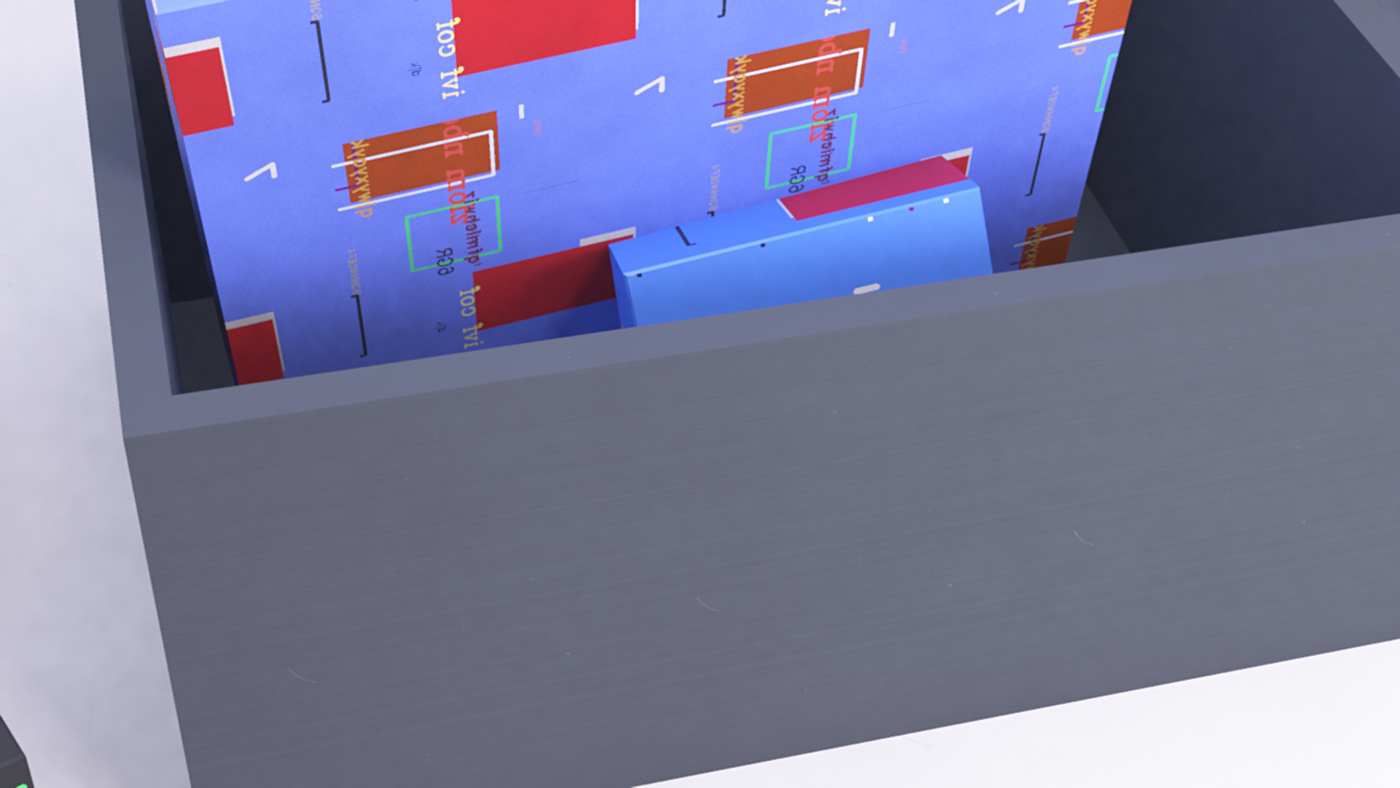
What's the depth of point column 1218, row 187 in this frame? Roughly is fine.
Roughly 30 inches.
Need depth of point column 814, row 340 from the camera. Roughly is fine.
Roughly 22 inches.
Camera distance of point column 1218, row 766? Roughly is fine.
Roughly 26 inches.
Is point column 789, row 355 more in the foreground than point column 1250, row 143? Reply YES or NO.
YES.
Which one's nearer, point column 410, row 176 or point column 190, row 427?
Point column 190, row 427.
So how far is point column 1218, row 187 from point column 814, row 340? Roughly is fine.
Roughly 11 inches.
